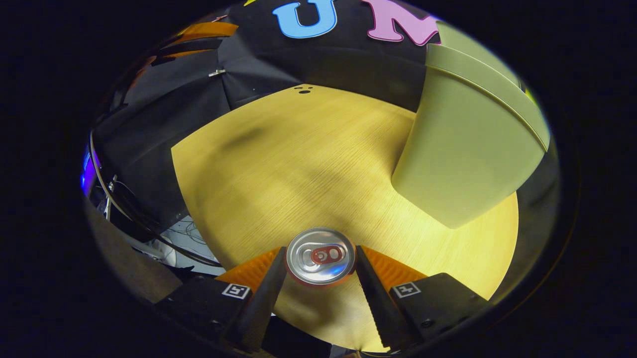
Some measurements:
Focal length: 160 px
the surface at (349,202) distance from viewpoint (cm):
24.8
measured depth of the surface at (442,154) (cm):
15.2
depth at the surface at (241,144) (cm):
35.9
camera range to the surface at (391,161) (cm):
30.5
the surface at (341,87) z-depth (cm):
59.9
